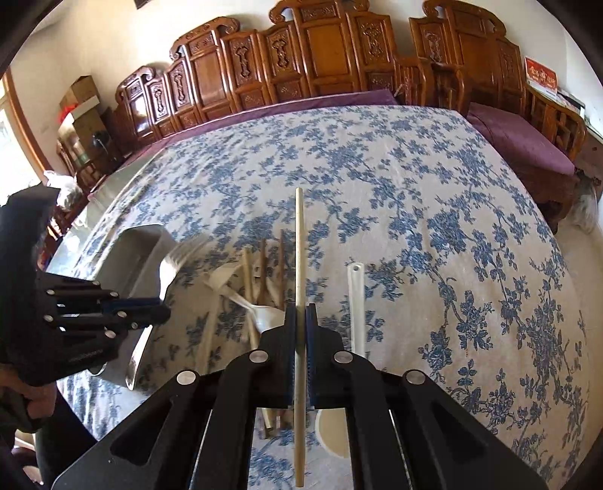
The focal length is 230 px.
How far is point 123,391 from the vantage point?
18.1 cm

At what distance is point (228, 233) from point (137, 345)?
0.599ft

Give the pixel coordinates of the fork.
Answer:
[172,264]

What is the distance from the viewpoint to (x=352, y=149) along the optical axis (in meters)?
0.369

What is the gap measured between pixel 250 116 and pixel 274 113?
142 mm

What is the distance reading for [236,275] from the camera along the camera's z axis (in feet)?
0.826

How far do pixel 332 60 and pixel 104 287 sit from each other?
1.276 meters

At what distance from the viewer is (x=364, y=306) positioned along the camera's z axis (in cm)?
19.8

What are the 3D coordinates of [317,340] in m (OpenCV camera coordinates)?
(0.007, 0.036, 0.091)

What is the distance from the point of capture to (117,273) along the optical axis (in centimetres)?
27.3

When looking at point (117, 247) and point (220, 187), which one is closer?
point (117, 247)

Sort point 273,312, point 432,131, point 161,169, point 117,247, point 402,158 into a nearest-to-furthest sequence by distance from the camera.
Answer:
point 273,312 < point 117,247 < point 402,158 < point 432,131 < point 161,169

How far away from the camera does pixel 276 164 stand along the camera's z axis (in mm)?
383

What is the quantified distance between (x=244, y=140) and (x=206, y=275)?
384 millimetres

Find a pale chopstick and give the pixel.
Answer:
[299,302]

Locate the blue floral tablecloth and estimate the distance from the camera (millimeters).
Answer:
(415,189), 277 millimeters

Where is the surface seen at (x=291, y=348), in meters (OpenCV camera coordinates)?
(-0.003, 0.037, 0.088)

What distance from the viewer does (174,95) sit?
1.109m

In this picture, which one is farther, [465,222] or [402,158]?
[402,158]

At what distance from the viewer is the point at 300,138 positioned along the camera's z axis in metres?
0.435
